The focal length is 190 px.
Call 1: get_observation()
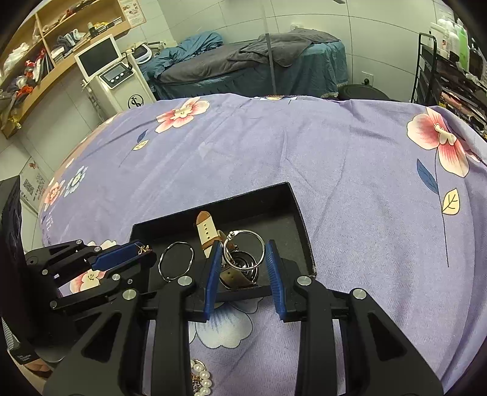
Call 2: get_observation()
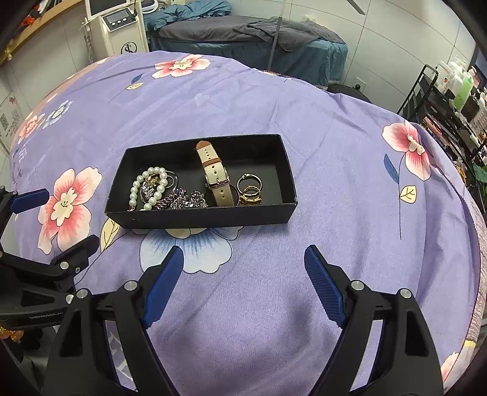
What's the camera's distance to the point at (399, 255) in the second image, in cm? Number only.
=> 15.8
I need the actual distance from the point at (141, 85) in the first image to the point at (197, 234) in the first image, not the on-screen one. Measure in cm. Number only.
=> 142.9
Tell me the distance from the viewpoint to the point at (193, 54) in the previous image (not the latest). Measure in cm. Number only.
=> 130.5
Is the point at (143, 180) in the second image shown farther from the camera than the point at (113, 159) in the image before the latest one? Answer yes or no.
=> No
